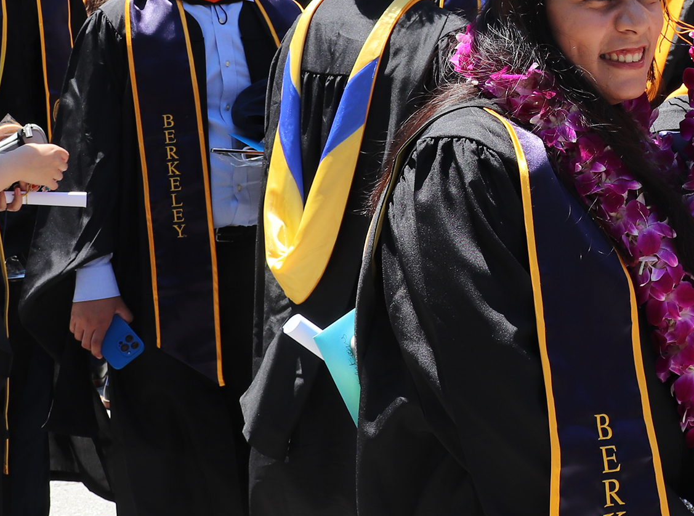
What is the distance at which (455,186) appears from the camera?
6.03 feet

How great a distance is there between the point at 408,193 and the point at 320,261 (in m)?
1.16

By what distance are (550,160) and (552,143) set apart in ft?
0.09

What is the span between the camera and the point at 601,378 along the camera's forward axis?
179cm

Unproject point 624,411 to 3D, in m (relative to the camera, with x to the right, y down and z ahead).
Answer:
(0.39, 0.21, 1.79)

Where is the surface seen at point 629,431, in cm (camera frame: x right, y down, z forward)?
(39, 24, 179)

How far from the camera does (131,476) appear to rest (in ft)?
11.9

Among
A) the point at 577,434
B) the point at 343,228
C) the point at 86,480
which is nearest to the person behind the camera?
the point at 577,434

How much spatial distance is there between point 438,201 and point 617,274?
275 mm

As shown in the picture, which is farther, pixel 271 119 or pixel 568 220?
pixel 271 119

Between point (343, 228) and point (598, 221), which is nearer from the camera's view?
point (598, 221)

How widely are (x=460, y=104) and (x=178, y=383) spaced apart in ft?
6.21

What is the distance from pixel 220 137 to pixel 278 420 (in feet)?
3.11

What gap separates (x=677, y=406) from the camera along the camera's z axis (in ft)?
6.36

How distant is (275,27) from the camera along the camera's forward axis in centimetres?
373

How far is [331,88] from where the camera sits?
3135 millimetres

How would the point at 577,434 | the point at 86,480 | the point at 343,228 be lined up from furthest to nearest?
the point at 86,480 > the point at 343,228 > the point at 577,434

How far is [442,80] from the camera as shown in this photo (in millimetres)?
2171

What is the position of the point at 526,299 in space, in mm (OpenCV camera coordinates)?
(252, 58, 1806)

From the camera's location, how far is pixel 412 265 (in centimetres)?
187

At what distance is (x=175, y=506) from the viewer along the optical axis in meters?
3.65

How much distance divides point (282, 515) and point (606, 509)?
1501 millimetres
